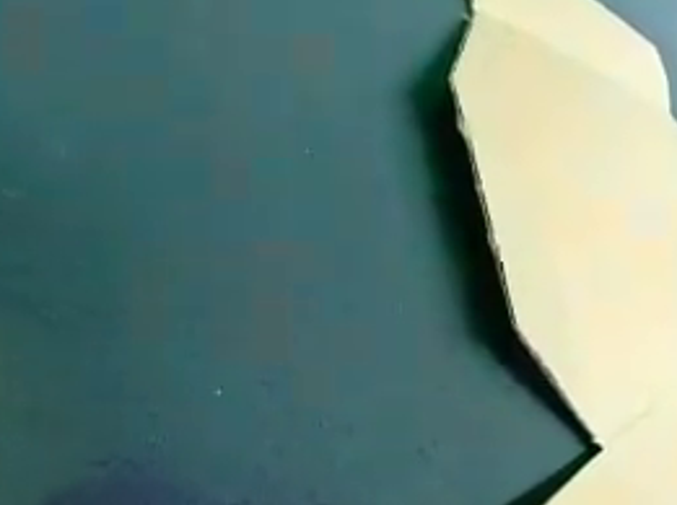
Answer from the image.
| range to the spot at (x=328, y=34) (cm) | 12 |
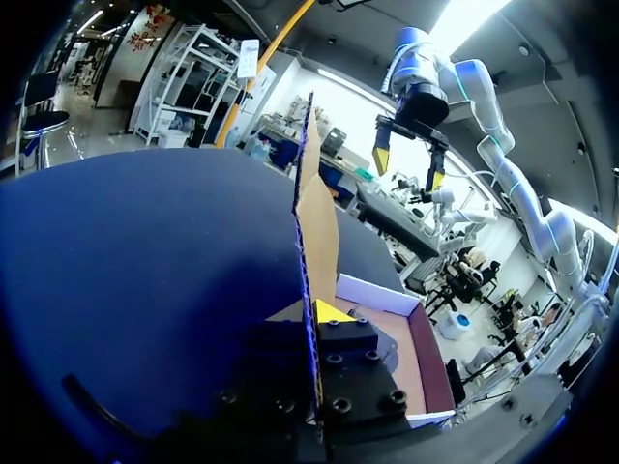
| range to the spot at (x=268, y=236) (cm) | 33 |
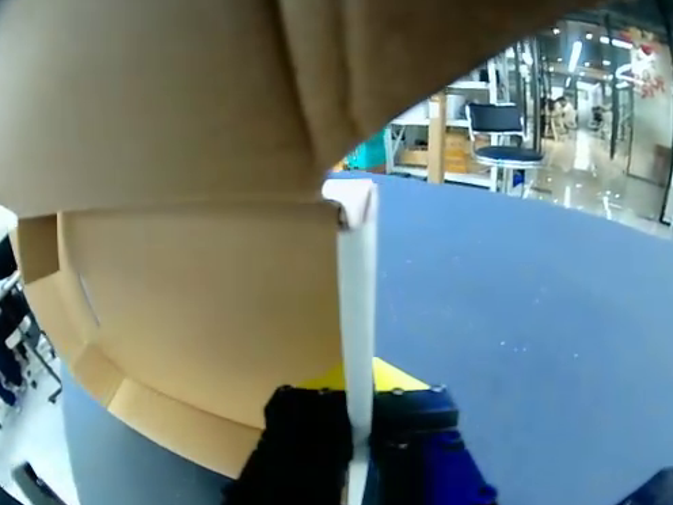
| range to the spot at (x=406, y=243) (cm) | 34 |
